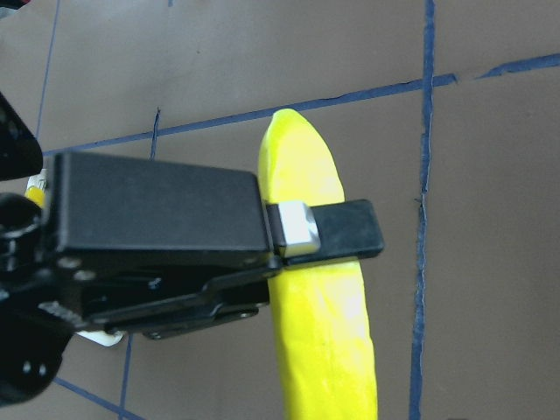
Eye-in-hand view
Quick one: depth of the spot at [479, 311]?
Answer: 32.2 cm.
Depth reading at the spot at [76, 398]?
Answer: 62.3 cm.
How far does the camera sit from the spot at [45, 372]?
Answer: 11.8 cm.
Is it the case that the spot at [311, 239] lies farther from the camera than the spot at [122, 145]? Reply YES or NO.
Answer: NO.
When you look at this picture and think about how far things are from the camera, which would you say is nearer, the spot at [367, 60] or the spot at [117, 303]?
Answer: The spot at [117, 303].
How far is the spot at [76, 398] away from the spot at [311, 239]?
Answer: 66.3 cm.
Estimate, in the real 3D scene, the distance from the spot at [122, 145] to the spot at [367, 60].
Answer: 42.1 cm.
